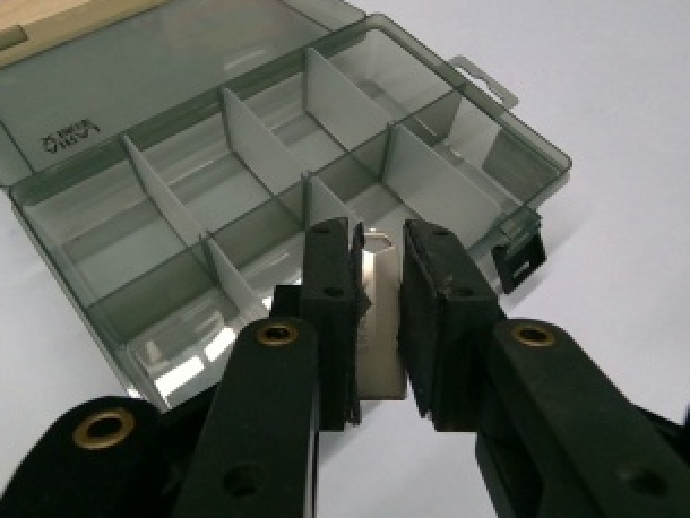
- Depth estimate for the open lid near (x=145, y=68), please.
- 0.274 m
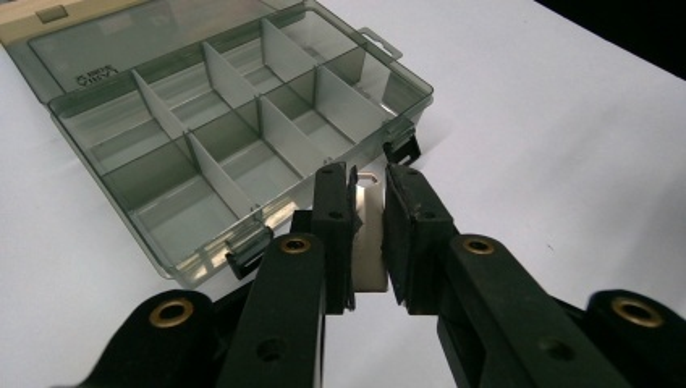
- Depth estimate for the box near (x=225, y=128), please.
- 0.213 m
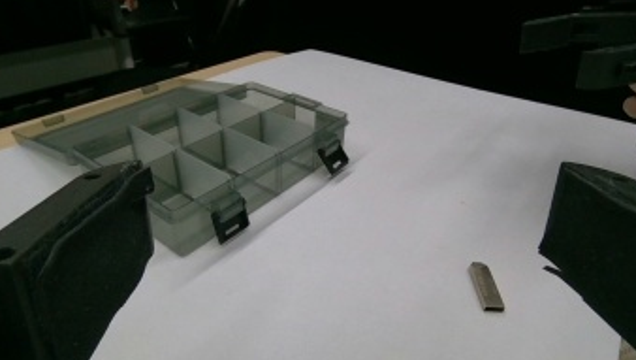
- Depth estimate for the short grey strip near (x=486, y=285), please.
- 0.257 m
